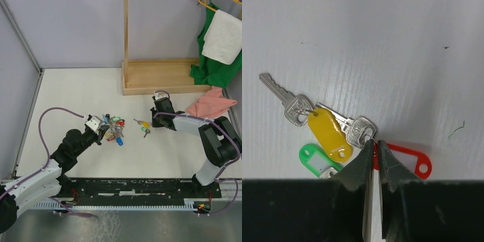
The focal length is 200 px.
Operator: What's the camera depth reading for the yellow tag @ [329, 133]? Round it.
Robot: Looking through the camera, the yellow tag @ [329, 133] is about 16 cm away.
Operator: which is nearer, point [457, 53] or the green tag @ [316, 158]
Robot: Between point [457, 53] and the green tag @ [316, 158], the one closer to the camera is point [457, 53].
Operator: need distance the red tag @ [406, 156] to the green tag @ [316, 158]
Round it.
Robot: Going straight from the red tag @ [406, 156] to the green tag @ [316, 158] covers 8 cm.
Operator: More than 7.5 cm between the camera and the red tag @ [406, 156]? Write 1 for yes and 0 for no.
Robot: 1
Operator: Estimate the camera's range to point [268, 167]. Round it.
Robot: The distance between the lens and point [268, 167] is 18 cm.
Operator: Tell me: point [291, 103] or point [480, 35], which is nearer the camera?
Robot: The nearer to the camera, of point [291, 103] and point [480, 35], is point [480, 35].
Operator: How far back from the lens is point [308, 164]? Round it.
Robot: The depth of point [308, 164] is 17 cm.
